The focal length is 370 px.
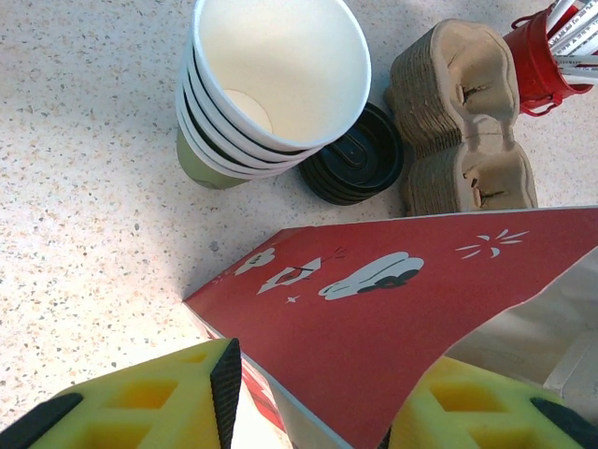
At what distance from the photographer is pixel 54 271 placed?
262 mm

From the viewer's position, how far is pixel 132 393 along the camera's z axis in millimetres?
67

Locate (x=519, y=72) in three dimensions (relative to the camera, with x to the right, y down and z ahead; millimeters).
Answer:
(235, -162, 384)

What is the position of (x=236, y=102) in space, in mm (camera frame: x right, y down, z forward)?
(-44, -86, 256)

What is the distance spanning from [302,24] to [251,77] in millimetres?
53

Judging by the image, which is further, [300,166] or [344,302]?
[300,166]

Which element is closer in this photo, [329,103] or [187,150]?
[329,103]

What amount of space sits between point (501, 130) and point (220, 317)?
0.306 metres

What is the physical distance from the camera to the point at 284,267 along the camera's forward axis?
216mm

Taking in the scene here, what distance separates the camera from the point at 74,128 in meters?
0.277

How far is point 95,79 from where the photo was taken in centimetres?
28.6

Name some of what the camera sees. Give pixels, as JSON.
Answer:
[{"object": "spare carriers", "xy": [462, 112]}]

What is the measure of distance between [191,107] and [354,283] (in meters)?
0.121

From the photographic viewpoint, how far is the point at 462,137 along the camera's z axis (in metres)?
0.315

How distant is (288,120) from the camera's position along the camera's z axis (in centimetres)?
24.2

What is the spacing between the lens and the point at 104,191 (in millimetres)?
281

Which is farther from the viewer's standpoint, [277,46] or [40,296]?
[40,296]

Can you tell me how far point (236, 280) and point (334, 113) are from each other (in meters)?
0.132
